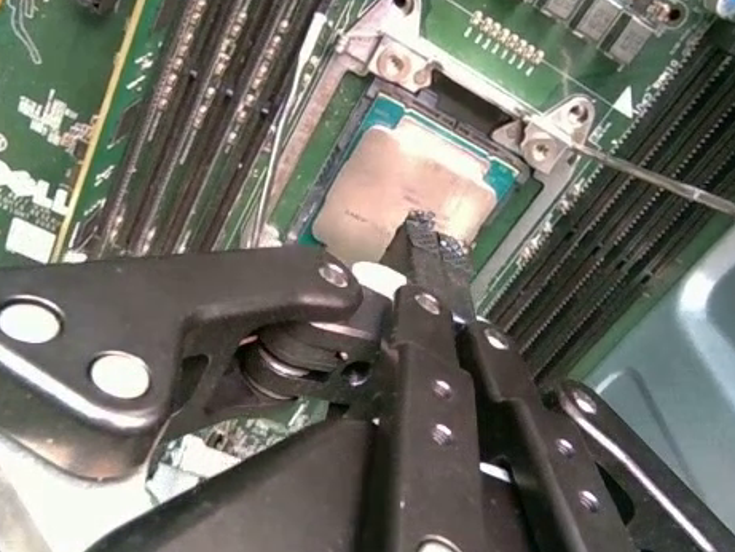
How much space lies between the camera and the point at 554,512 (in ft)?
0.261

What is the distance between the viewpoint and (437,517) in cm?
6.5

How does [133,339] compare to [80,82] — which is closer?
[133,339]

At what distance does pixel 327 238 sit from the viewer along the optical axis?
0.187 metres

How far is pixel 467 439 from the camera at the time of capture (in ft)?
0.271

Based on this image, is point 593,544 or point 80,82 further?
point 80,82

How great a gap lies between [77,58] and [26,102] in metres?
0.021

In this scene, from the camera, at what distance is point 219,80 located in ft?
0.554

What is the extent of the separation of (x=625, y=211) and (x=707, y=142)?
0.091 feet

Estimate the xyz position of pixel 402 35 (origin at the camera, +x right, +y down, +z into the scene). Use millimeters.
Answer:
(9, -61, 164)

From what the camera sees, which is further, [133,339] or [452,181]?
[452,181]

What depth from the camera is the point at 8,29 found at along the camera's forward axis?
0.167 meters

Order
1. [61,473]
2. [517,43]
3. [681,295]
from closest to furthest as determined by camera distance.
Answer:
1. [61,473]
2. [517,43]
3. [681,295]

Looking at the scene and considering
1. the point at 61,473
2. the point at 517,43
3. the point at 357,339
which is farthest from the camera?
the point at 517,43

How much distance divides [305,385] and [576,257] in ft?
0.381

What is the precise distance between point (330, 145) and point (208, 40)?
0.041 m

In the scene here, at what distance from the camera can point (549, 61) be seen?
16.8 centimetres

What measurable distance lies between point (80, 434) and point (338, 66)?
5.08 inches

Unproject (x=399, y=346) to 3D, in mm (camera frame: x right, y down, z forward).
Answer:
(5, 11, 99)

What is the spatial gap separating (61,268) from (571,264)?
0.509ft

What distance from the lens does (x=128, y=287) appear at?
0.082 m

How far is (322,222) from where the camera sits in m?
0.185

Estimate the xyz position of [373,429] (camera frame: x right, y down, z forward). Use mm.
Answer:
(1, 21, 85)
